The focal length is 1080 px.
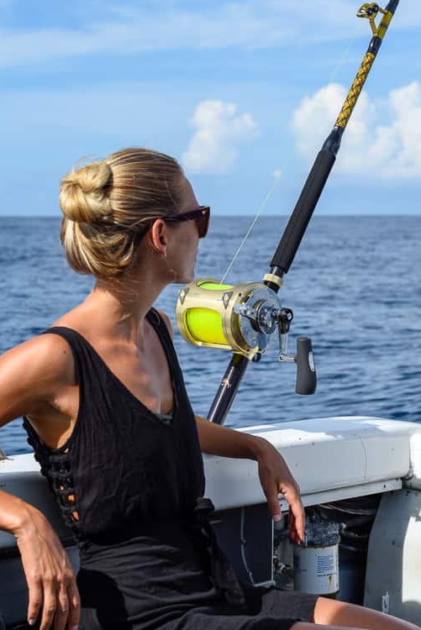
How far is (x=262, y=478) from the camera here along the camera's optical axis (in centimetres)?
234

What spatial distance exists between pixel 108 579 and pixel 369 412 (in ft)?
31.2

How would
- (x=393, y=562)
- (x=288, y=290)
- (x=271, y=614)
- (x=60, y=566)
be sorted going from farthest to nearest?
(x=288, y=290) > (x=393, y=562) > (x=271, y=614) > (x=60, y=566)

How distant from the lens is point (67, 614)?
1732mm

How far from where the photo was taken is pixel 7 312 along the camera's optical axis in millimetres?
24562

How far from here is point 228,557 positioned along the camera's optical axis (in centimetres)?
265

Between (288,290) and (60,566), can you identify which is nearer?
(60,566)

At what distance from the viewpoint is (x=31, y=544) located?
1.73m

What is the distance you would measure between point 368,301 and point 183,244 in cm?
2367

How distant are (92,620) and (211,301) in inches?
33.9

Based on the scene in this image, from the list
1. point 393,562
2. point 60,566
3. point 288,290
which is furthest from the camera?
point 288,290

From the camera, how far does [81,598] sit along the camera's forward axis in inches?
76.2

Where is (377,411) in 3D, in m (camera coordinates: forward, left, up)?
(11.21, -1.73, -0.99)

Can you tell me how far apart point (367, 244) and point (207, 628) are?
56.0 m

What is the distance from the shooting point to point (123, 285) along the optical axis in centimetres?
195

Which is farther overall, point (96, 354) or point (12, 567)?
point (12, 567)

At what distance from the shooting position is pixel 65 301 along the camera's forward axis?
85.7ft

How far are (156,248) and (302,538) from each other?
74 cm

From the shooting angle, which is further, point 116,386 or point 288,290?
point 288,290

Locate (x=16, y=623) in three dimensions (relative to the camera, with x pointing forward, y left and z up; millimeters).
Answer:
(2319, 412, -655)

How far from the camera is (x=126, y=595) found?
6.19 ft

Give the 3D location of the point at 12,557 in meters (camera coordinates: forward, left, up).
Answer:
(2.30, 0.42, -0.51)

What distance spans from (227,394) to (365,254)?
4451 cm
